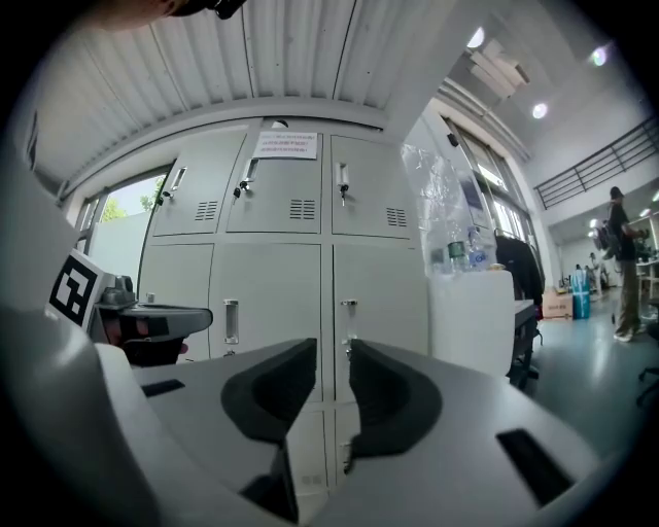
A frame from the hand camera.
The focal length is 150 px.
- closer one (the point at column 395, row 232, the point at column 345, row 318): The point at column 345, row 318.
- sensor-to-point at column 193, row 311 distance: 139 millimeters.
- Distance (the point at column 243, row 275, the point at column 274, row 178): 301 millimeters.
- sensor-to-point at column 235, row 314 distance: 336 millimeters.
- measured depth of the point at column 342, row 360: 351 millimeters.
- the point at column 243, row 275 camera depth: 359 millimeters.
